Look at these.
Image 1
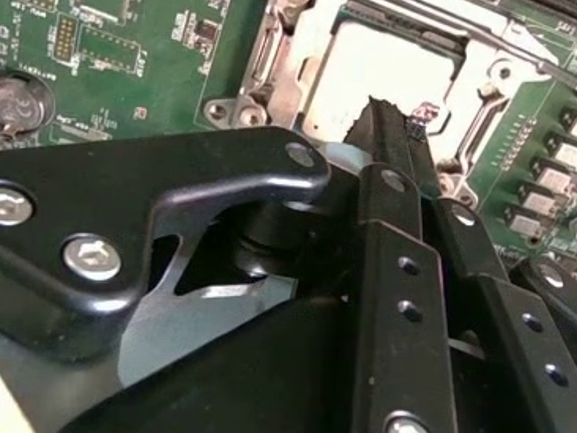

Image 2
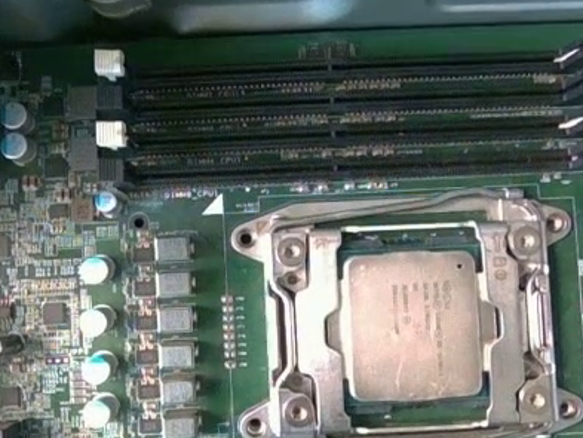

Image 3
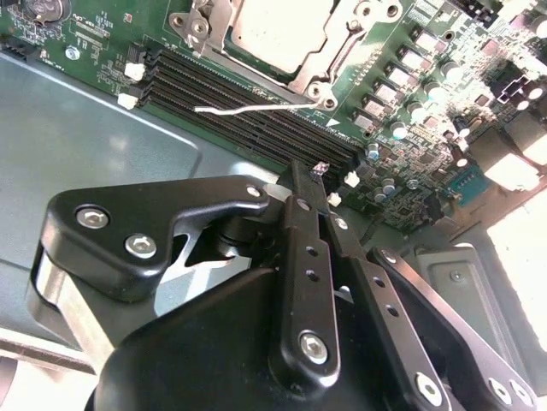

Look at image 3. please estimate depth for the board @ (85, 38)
About 18.9 cm

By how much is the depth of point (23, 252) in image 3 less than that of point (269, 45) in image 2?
4.8 cm

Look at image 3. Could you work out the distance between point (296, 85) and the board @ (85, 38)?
About 12.2 cm

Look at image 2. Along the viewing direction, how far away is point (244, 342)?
About 17.4 cm

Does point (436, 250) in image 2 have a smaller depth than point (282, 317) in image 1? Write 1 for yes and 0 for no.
0

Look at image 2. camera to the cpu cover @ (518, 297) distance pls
About 17.3 cm

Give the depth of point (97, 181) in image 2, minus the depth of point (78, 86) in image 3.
-3.1 cm

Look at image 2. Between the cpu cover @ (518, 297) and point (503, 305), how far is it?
About 0.5 cm

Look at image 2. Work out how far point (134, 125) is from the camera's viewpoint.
About 17.3 cm

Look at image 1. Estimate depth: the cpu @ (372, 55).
About 19.0 cm

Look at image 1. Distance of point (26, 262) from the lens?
About 6.9 cm

